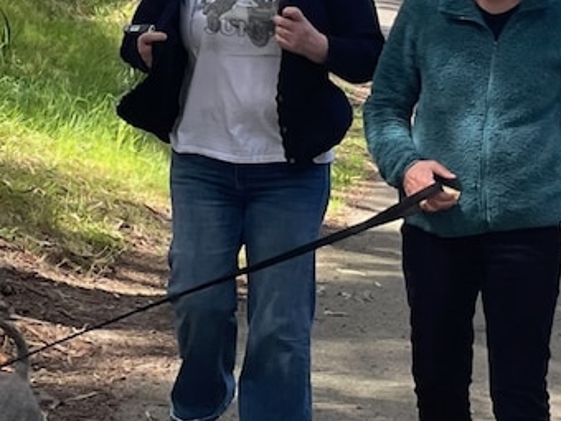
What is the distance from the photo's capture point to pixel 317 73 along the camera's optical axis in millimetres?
4476

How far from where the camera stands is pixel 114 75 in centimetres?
1251

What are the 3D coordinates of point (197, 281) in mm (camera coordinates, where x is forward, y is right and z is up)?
(4615, -247, -210)

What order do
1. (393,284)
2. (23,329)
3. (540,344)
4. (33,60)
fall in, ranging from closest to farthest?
1. (540,344)
2. (23,329)
3. (393,284)
4. (33,60)

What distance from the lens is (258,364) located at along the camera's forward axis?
4618 mm

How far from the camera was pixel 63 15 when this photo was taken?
14.8m

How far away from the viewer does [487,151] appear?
12.9 feet

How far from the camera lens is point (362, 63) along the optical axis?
441 centimetres

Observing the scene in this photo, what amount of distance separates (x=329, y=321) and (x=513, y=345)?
3142mm

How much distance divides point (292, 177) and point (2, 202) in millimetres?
3886

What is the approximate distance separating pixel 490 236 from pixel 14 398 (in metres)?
1.44

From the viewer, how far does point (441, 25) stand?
13.2 feet

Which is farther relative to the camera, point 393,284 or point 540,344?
point 393,284

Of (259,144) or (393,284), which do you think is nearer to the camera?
(259,144)

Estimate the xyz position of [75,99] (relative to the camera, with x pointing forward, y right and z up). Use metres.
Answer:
(11.17, -1.47, 0.79)

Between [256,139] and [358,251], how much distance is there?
13.7 ft

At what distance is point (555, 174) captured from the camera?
3.98 meters

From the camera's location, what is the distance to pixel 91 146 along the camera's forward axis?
32.5ft

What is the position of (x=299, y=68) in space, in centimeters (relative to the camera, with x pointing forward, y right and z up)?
(444, 5, 41)

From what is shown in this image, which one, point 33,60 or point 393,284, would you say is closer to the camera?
point 393,284

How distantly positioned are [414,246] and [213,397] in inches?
44.2

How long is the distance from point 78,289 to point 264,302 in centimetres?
279

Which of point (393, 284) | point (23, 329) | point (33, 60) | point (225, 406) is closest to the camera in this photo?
point (225, 406)
